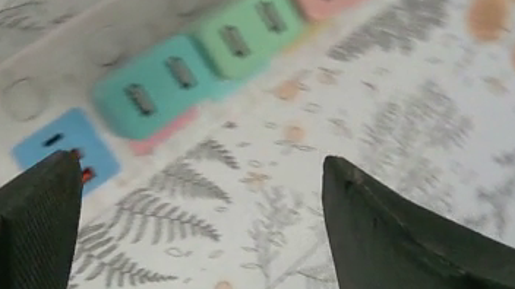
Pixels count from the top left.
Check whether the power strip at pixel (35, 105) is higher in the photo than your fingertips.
Yes.
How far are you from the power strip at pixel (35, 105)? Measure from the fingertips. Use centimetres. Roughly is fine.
~11 centimeters.
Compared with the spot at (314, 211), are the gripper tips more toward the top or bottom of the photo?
Top.
